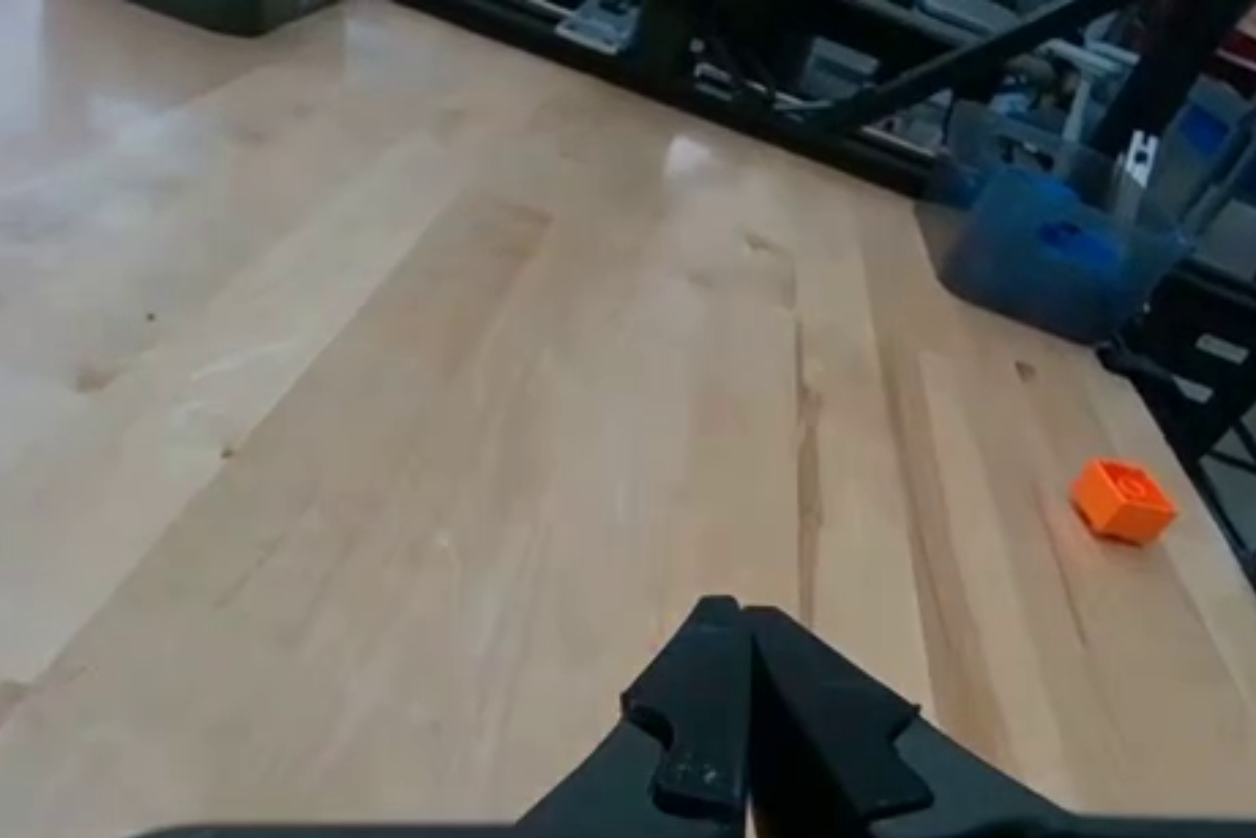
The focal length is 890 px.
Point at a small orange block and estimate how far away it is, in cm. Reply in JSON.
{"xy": [1126, 509], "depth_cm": 40.0}
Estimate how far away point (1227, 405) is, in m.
0.80
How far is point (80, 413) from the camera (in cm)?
26.6
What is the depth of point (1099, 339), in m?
0.60
